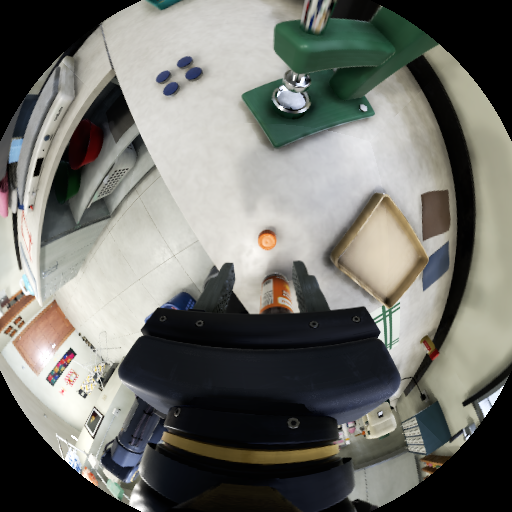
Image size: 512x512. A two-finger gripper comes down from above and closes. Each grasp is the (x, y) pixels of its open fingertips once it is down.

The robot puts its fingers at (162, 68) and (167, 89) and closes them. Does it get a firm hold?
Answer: No

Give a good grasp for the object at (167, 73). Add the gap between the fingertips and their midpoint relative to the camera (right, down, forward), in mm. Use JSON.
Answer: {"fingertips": [[151, 84], [178, 73]], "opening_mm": 57, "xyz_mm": [-159, -309, 143]}

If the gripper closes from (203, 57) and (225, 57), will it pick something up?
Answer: No

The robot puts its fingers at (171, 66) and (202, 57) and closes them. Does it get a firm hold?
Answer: Yes

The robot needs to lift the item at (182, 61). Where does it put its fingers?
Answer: [[182, 74], [188, 54]]

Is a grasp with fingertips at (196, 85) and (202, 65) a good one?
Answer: Yes

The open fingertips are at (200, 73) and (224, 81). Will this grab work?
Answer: No

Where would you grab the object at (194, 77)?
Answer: [[182, 77], [208, 73]]

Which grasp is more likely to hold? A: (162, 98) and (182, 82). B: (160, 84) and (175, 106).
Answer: A

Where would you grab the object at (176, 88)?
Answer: [[163, 101], [182, 80]]

